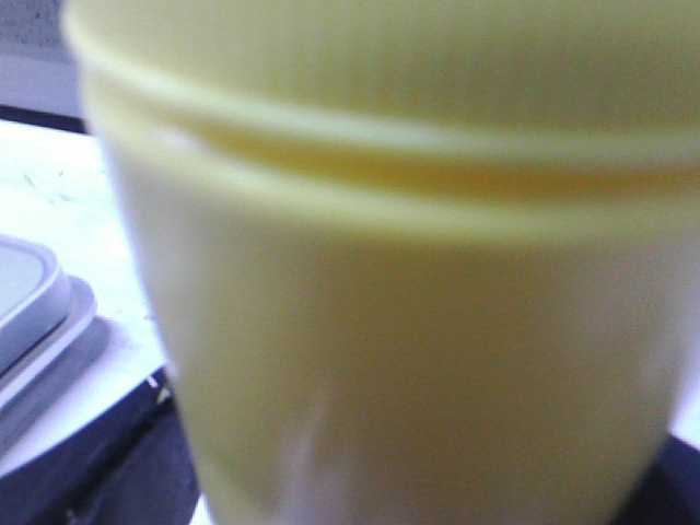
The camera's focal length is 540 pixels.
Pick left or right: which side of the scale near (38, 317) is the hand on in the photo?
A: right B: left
A

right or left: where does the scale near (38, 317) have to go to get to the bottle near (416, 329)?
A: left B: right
B

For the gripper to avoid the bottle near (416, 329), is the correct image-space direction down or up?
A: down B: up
A

